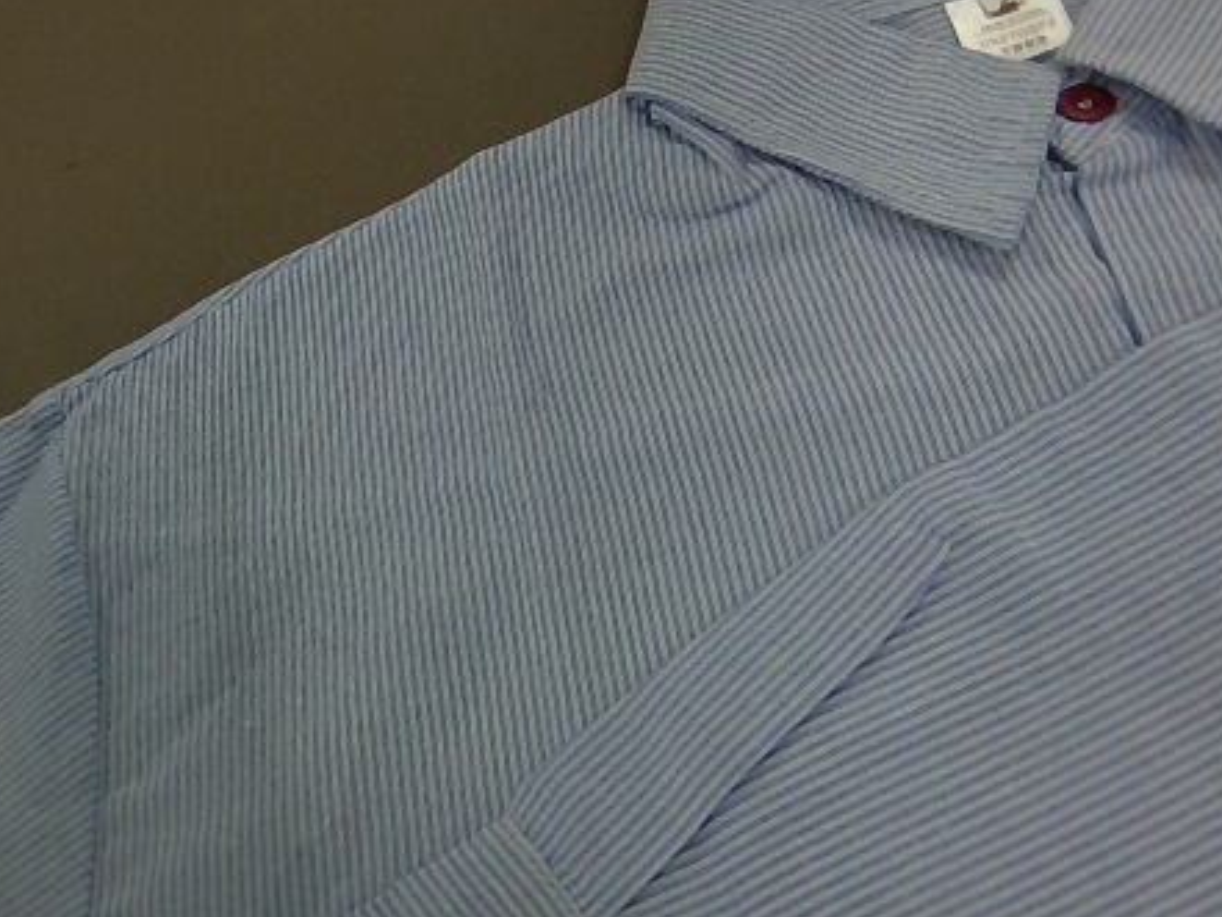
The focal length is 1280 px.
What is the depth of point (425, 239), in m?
0.338
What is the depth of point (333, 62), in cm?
38.1
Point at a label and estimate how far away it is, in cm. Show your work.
Position in the image: (1018, 20)
Edges: (960, 41), (1062, 5)
Size in the image = sqrt((1062 - 960)**2 + (41 - 5)**2) = 108 px
Real size ~ 2.6 cm
Distance = focal length * real size / size in the image = 1280 * 2.6 / 108 = 30.8 cm
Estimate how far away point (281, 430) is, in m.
0.321
